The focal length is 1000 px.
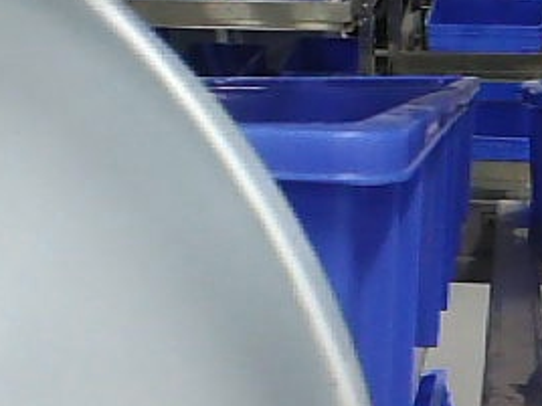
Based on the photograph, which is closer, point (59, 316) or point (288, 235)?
point (288, 235)

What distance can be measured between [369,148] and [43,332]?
19.9 centimetres

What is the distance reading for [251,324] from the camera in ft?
0.445

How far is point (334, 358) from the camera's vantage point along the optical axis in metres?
0.118

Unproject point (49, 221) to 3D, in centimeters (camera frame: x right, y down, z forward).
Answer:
(-3.3, 0.3, 15.5)

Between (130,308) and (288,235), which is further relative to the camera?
(130,308)

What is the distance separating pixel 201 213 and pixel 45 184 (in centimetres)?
2.9

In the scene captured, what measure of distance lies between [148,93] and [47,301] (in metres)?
0.042

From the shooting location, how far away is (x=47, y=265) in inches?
6.15

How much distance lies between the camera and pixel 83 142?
0.484ft

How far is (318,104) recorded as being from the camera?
0.891 m

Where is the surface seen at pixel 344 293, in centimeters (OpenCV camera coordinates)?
(2.9, 3.6, 39.2)

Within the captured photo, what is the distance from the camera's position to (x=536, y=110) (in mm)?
838

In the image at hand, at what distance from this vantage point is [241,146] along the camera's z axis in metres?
0.119

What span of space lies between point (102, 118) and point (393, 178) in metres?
0.219

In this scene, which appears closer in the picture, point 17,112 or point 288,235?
point 288,235

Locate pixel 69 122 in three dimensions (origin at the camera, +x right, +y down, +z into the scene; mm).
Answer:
(-28, -11, 147)

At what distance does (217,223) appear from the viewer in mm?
136

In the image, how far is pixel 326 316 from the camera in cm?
11.8

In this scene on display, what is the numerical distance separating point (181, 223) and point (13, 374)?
40 millimetres
